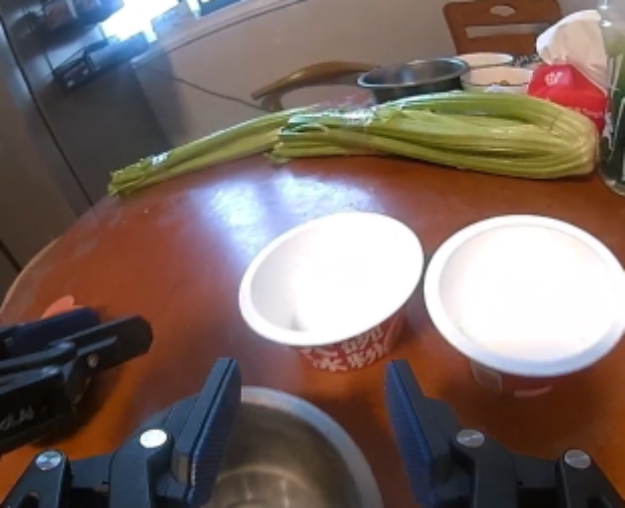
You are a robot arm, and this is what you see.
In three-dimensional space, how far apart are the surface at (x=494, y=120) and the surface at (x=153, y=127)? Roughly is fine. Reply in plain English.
Close to 1349 millimetres.

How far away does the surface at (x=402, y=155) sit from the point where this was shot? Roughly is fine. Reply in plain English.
384 millimetres, roughly.

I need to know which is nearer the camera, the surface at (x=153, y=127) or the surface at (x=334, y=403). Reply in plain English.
The surface at (x=334, y=403) is the nearer one.

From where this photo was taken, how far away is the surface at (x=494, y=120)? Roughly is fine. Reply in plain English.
It's roughly 311 millimetres from the lens.

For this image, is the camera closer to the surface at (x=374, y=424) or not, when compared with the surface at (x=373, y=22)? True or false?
true

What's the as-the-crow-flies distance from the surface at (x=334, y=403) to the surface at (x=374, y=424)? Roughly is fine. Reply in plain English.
About 27 millimetres.

